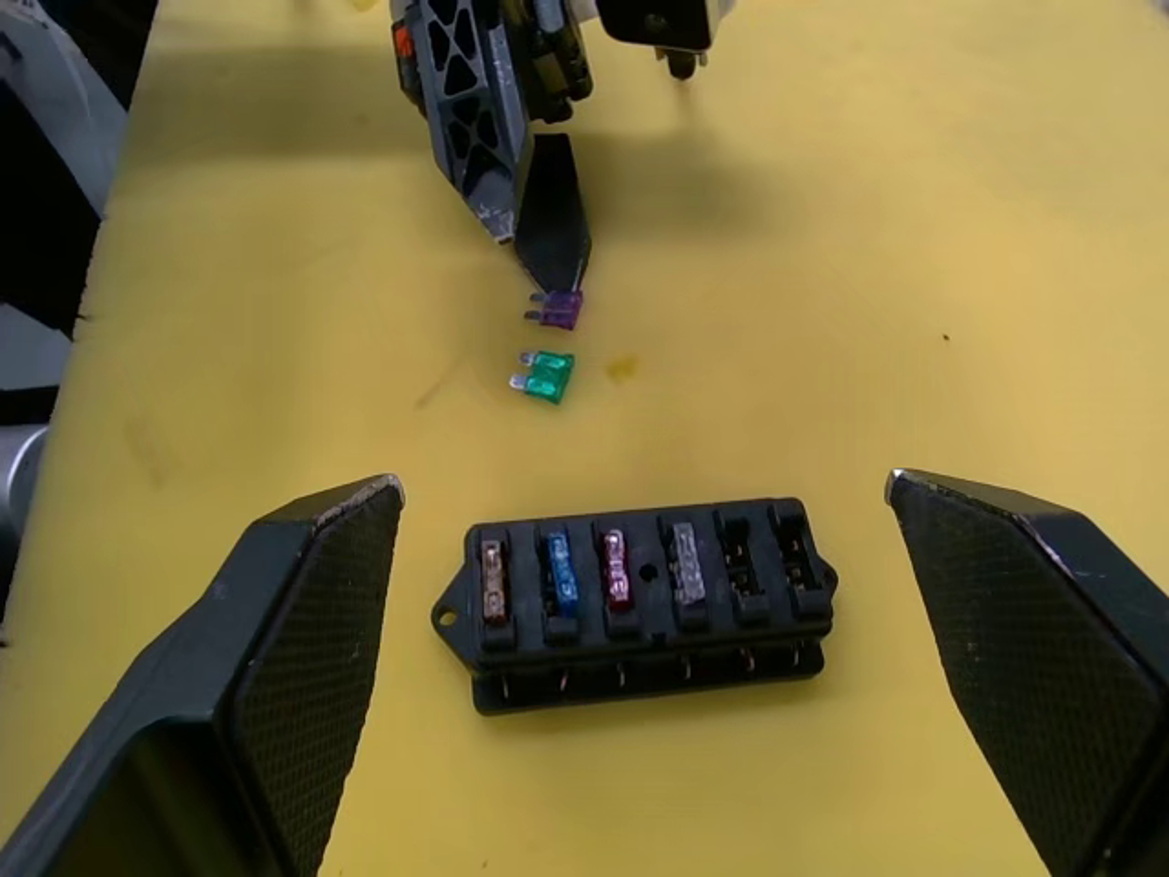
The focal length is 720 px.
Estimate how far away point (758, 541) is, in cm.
18.6
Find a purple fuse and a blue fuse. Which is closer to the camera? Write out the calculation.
Purple fuse: pixel (558, 311), depth ~ 24.8 cm
Blue fuse: pixel (558, 539), depth ~ 17.9 cm
Comparison: 17.9 < 24.8
Closer: blue fuse
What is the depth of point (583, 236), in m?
0.262
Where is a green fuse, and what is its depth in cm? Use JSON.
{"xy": [550, 369], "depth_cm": 23.5}
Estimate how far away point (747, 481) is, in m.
0.223
